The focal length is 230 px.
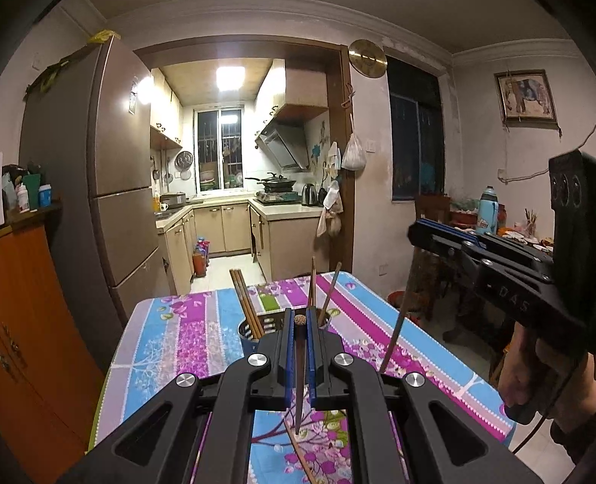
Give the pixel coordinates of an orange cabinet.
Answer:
(29, 316)

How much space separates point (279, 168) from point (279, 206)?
4.631 ft

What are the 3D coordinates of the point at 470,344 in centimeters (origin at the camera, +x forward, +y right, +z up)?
(125.9, 128.9, -74.3)

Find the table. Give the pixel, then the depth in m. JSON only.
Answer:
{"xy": [178, 335], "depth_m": 0.505}

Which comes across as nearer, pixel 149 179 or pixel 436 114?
pixel 149 179

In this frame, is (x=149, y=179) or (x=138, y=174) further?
(x=149, y=179)

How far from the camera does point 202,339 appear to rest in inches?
19.69

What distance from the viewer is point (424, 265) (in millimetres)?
1841

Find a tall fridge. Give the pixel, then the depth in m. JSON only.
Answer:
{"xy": [117, 164], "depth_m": 0.711}

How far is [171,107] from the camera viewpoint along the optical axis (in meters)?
2.171

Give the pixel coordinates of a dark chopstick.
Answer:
(299, 373)

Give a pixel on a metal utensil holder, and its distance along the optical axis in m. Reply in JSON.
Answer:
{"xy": [246, 335], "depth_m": 0.351}

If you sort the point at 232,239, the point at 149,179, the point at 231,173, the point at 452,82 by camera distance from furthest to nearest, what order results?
the point at 231,173, the point at 232,239, the point at 452,82, the point at 149,179

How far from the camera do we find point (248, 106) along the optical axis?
316.4 cm

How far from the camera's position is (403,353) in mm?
441

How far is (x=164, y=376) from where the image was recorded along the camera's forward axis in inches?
14.64

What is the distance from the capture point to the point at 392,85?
61.02 inches

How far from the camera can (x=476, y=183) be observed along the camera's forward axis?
1.767 m

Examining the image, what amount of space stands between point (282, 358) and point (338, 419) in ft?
1.117

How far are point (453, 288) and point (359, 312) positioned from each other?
198.7 cm

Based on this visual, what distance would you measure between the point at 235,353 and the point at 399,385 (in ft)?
1.567

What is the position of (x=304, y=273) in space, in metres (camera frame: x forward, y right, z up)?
(1.997, 0.059, -0.266)
